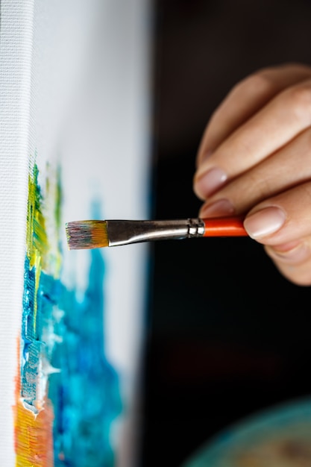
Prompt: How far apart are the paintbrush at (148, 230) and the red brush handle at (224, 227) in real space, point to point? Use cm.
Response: 2.9 cm

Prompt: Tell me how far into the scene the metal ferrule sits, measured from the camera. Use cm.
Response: 26.3 cm

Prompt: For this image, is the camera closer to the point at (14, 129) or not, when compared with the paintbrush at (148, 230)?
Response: Yep

